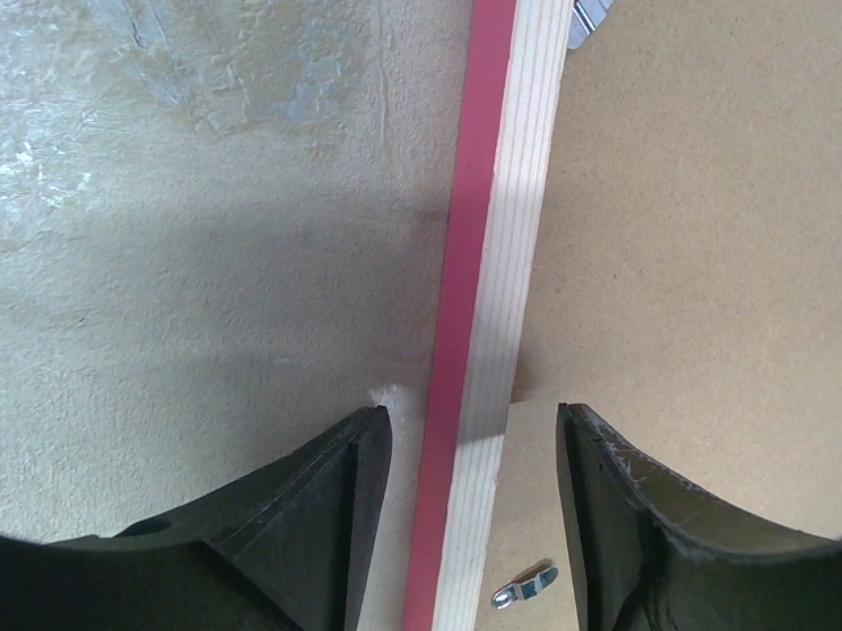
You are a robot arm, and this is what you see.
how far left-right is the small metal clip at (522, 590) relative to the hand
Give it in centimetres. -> Right 1.5 centimetres
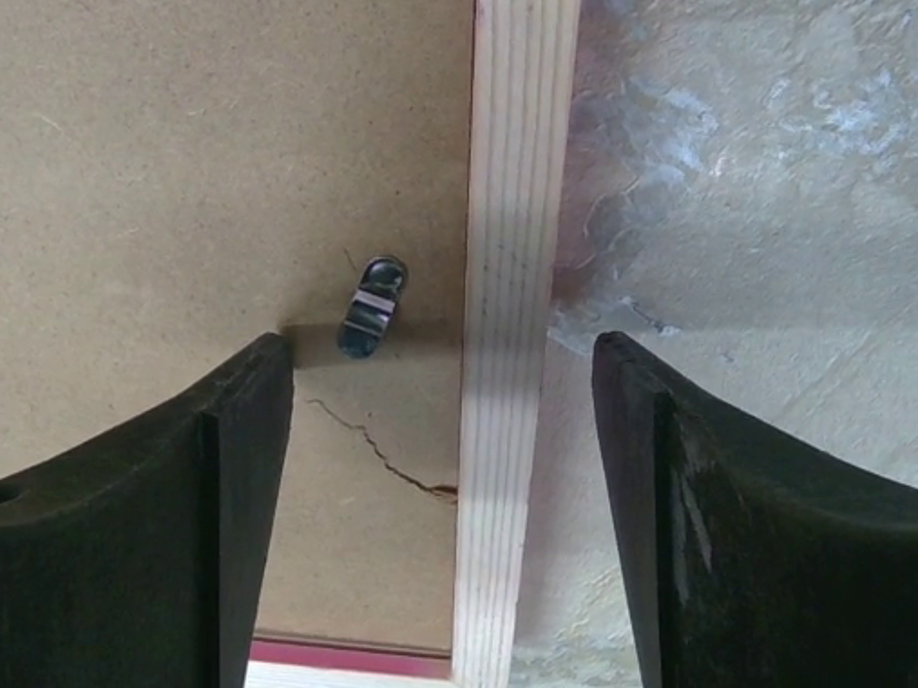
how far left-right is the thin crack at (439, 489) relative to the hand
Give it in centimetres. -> Left 0.1 centimetres
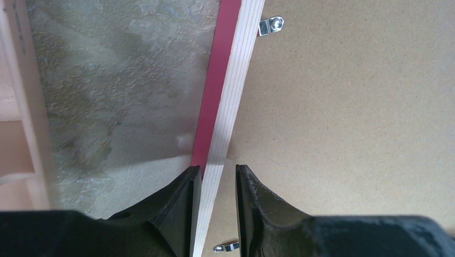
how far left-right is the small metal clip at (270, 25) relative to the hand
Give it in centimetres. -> Right 3.1 centimetres
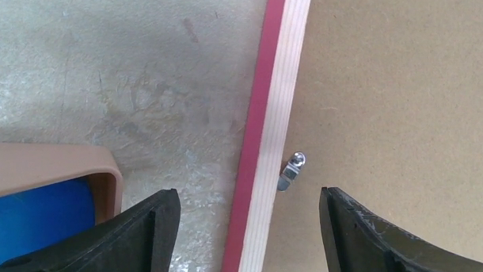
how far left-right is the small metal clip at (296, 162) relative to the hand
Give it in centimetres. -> Right 2.4 centimetres
